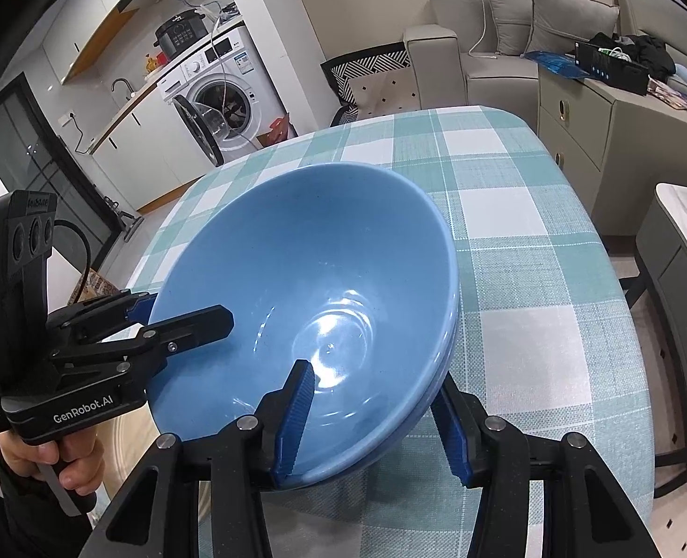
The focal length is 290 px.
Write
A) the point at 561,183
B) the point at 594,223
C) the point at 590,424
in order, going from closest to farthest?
the point at 590,424 < the point at 561,183 < the point at 594,223

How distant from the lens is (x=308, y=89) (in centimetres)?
120.0

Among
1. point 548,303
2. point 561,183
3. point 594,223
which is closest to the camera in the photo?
point 548,303

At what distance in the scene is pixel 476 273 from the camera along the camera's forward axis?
208 mm

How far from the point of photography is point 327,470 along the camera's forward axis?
68mm

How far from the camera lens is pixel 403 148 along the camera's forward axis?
0.36 m

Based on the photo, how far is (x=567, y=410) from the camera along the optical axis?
0.12 metres

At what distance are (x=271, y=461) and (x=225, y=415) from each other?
0.305ft

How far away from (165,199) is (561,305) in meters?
2.50

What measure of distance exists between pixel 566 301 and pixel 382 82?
180.6 cm

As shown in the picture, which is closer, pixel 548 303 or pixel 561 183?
pixel 548 303

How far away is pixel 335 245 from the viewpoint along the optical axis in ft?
0.59

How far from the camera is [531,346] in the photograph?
0.521 ft

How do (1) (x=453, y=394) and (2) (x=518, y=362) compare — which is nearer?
(1) (x=453, y=394)

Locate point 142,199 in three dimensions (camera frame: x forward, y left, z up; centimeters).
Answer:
(197.4, 175.3, 71.1)

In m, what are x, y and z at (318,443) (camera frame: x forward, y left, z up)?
(0.121, 0.013, -0.078)

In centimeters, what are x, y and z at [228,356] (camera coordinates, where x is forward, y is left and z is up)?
(17.0, 7.5, -4.9)

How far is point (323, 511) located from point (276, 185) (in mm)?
211

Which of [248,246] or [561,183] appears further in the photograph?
[561,183]

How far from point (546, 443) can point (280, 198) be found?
18.4 cm

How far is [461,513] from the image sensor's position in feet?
0.37

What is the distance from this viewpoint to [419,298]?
0.13 m

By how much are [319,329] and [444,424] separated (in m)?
0.11
